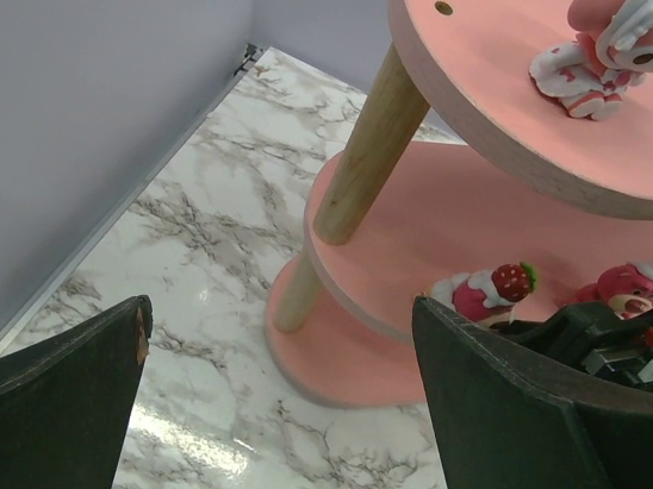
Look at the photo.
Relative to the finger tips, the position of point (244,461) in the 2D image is lower.
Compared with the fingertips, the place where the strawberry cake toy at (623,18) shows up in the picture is higher.
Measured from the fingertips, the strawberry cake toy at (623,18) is 13.8cm away.
